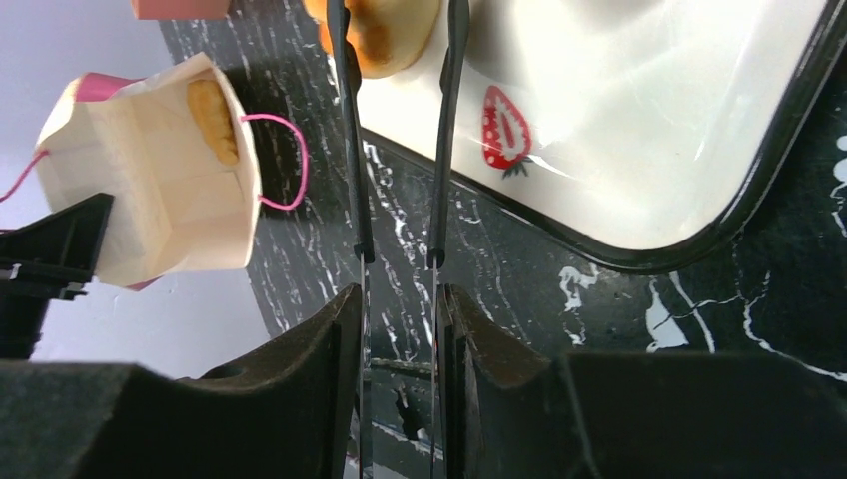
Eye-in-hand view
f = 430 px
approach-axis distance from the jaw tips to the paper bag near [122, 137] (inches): 9.8
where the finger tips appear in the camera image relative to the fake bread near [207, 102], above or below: below
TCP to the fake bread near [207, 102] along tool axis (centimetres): 33.3
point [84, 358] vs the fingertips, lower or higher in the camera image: lower
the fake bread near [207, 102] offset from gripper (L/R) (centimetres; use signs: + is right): -21.8
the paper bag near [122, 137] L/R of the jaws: left
